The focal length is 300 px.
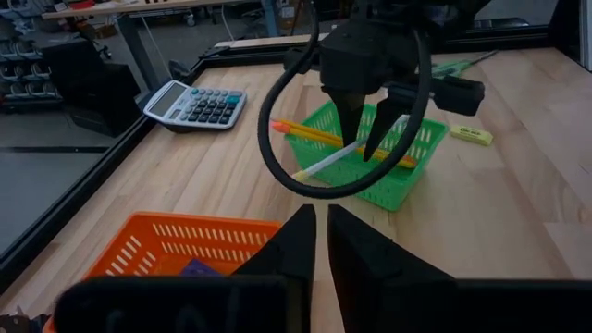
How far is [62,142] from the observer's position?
227.6 cm

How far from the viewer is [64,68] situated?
1.867 meters

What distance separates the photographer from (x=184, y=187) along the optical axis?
39.0cm

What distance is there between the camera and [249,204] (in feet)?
1.151

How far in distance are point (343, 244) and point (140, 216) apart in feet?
0.843

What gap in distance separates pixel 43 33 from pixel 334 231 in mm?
2970

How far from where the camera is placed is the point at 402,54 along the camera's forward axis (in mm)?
228

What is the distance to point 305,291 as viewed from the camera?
0.200 feet

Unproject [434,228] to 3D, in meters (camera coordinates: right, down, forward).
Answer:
(0.136, 0.059, 0.297)

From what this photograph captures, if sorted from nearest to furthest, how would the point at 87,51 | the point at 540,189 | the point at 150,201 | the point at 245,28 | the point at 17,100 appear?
the point at 540,189 < the point at 150,201 < the point at 87,51 < the point at 17,100 < the point at 245,28

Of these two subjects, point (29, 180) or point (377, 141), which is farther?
point (29, 180)

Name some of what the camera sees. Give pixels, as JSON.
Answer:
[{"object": "small bright green plastic bin", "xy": [373, 163]}]

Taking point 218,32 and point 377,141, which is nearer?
point 377,141

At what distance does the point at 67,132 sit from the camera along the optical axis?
239.2 centimetres

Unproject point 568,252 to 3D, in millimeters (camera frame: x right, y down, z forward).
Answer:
(237, 74, 260)

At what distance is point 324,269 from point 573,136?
362 millimetres

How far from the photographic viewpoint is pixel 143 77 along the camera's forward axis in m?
2.652

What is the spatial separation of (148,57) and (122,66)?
0.698 meters
